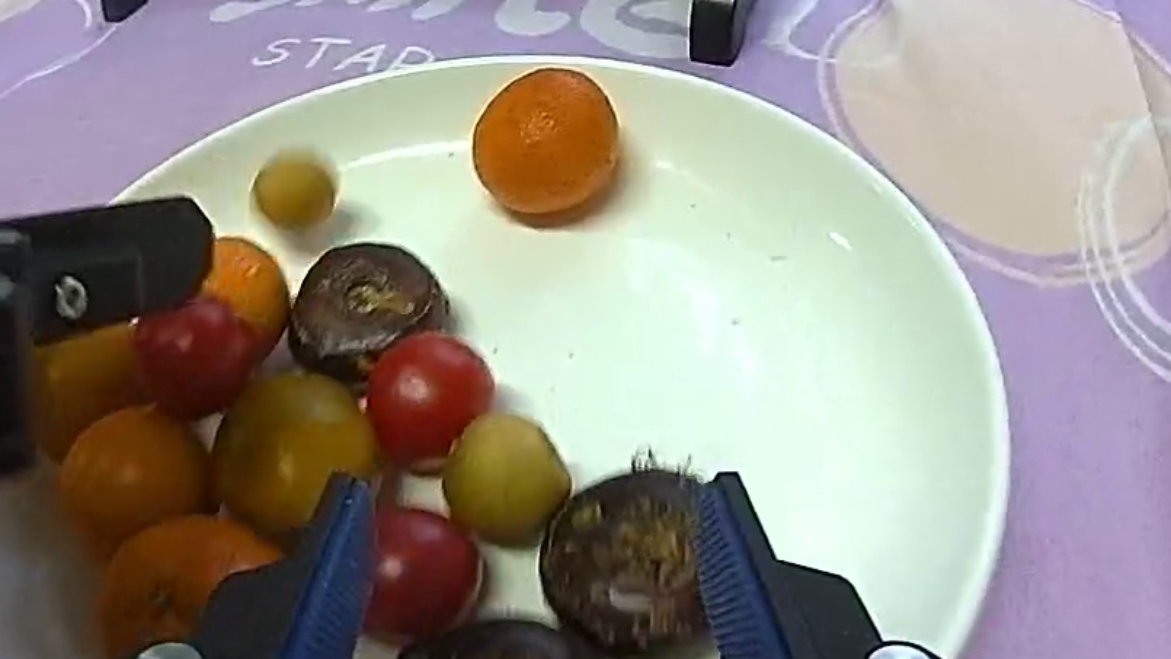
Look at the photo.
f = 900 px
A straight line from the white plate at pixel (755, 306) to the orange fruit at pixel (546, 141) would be 0.074 metres long.
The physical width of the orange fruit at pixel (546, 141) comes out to 0.043 metres.
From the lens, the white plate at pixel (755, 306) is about 0.233 metres away.
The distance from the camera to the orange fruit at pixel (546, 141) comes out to 0.250 metres.
